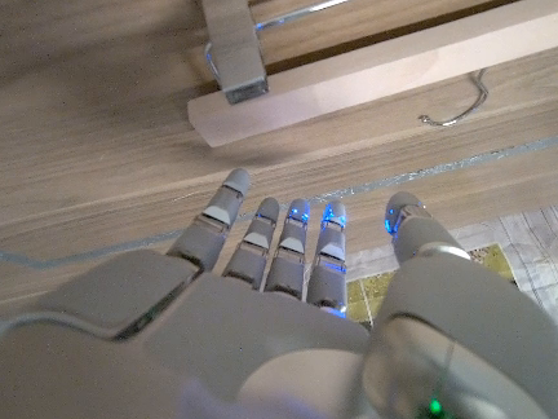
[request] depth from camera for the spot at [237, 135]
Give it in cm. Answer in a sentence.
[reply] The distance from the camera to the spot at [237, 135] is 17.5 cm.
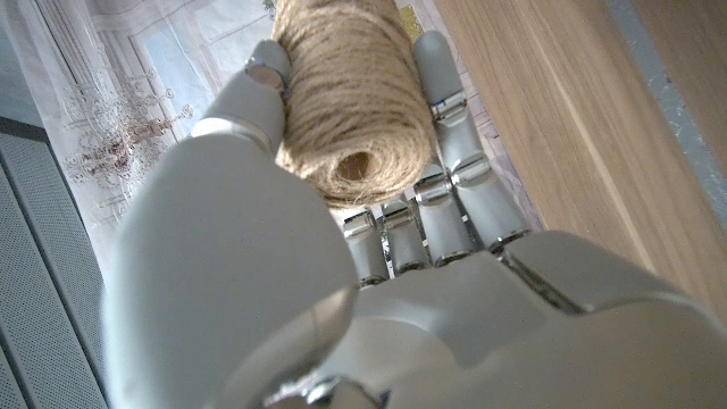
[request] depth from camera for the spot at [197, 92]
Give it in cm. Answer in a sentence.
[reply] The distance from the camera to the spot at [197, 92] is 52.0 cm.
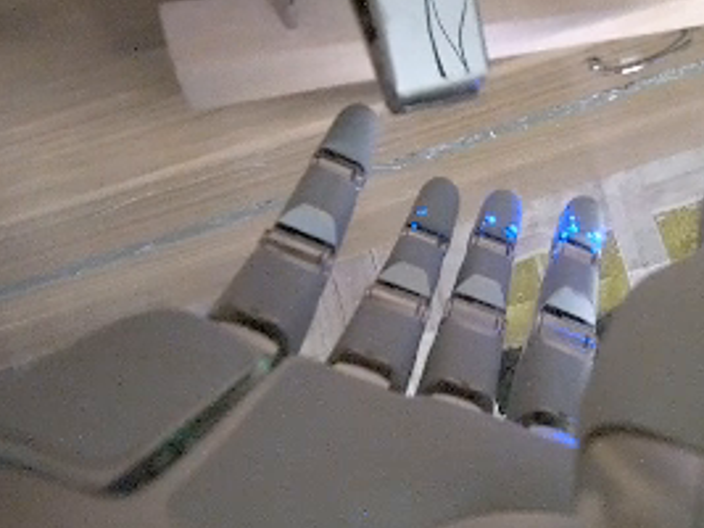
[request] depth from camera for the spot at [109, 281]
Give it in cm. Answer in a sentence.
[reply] The distance from the camera to the spot at [109, 281] is 40.7 cm.
